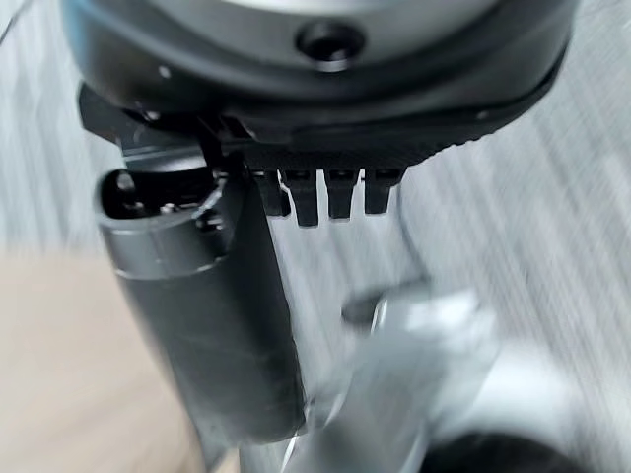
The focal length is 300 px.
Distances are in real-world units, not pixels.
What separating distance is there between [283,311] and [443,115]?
6.2 centimetres

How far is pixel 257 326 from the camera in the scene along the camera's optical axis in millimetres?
77

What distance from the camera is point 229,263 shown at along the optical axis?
2.59 inches

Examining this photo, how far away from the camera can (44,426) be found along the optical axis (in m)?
0.421

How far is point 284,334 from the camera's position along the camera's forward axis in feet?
0.287

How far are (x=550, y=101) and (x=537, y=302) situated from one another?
379mm

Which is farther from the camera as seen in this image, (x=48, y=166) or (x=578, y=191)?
(x=48, y=166)

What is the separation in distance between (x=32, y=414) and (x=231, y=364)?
0.529 meters

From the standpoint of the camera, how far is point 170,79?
1.83 inches

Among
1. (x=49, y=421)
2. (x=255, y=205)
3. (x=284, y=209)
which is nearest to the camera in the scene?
(x=255, y=205)

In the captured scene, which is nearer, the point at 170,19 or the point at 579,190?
the point at 170,19

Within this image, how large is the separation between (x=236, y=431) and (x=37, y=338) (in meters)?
0.516

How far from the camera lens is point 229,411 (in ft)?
0.313

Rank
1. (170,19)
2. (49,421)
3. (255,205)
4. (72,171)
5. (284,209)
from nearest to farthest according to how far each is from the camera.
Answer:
(170,19)
(255,205)
(284,209)
(49,421)
(72,171)

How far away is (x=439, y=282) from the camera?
22.85 inches

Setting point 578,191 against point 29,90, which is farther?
point 29,90

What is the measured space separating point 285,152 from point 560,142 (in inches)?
27.78

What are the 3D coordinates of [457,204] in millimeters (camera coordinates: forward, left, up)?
(588, -278, 83)

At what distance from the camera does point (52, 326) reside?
46.6 centimetres

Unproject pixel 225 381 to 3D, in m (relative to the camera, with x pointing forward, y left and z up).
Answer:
(0.087, 0.026, -0.039)

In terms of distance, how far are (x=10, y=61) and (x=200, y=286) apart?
133.8 centimetres

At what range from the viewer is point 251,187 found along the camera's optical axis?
0.225ft

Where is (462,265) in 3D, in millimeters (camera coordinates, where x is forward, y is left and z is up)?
(576, -282, -35)
